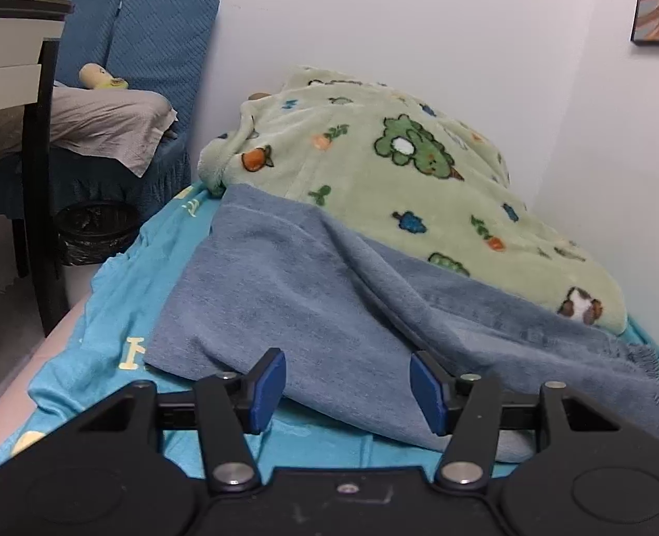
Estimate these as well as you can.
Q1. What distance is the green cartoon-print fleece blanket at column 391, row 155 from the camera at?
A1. about 67.9 cm

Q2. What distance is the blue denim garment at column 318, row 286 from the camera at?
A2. about 36.3 cm

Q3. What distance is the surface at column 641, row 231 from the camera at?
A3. about 72.8 cm

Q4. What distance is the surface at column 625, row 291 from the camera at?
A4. about 75.9 cm

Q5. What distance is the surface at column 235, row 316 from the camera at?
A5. about 31.6 cm

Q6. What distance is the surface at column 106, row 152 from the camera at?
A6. about 71.3 cm

